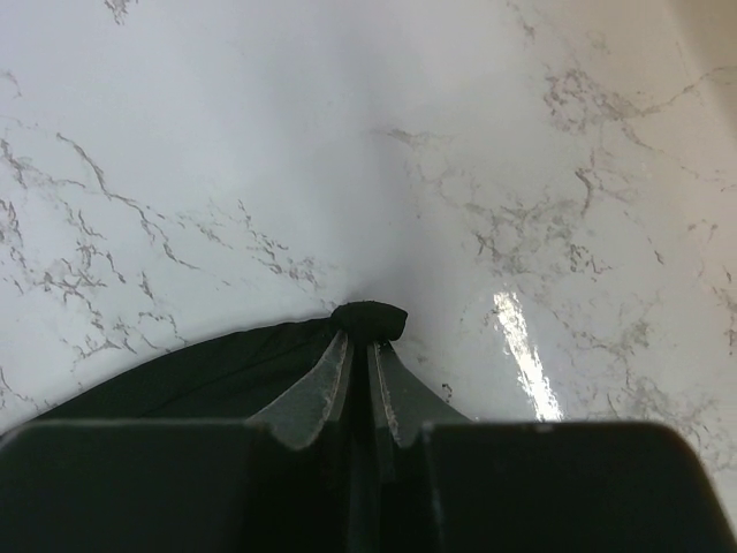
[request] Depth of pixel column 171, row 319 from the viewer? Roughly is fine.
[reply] 162 millimetres
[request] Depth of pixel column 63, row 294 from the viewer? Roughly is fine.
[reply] 167 millimetres
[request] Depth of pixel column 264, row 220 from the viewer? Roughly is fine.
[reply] 154 millimetres
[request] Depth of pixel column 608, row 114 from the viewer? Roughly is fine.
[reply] 137 millimetres
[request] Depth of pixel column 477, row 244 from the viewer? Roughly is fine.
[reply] 146 millimetres
